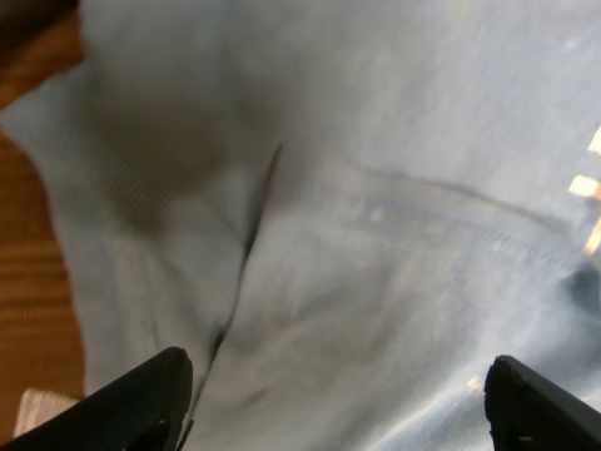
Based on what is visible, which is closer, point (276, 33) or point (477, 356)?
point (276, 33)

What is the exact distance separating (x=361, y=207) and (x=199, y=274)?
0.190 ft

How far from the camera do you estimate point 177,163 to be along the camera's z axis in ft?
0.416

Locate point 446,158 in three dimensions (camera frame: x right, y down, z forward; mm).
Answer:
(47, -22, 126)

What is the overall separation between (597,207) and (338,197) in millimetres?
91

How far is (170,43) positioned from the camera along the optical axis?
116mm

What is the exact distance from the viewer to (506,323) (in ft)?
0.477

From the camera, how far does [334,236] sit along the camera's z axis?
13.4cm

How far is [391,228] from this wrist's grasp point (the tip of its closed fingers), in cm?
5.5

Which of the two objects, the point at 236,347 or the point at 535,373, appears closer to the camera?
the point at 535,373

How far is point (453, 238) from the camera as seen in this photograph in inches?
5.31

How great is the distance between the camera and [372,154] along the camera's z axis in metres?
0.126

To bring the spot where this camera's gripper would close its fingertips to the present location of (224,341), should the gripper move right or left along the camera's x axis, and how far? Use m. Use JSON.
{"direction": "left", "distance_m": 0.035}

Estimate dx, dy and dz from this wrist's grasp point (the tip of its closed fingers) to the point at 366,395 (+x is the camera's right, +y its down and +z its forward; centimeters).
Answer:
(1.7, 3.2, 6.0)

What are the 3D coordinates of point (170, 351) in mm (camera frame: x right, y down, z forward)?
(-28, 28, 93)

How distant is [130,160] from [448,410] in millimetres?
148

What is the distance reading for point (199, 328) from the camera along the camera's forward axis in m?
0.145

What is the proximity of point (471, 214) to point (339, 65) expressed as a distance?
6.5 cm

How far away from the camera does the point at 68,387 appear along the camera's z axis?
151 millimetres

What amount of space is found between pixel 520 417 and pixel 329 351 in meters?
0.079

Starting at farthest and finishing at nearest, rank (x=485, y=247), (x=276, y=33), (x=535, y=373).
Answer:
(x=485, y=247) > (x=276, y=33) > (x=535, y=373)

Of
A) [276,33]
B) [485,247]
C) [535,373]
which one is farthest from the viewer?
[485,247]

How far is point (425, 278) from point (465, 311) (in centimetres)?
2.1

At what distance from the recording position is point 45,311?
0.142m

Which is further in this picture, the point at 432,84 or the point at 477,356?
the point at 477,356

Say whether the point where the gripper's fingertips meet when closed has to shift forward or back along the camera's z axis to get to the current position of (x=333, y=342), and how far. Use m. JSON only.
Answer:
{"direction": "forward", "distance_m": 0.052}

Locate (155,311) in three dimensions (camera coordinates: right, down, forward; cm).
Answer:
(-4.8, 2.9, 14.3)
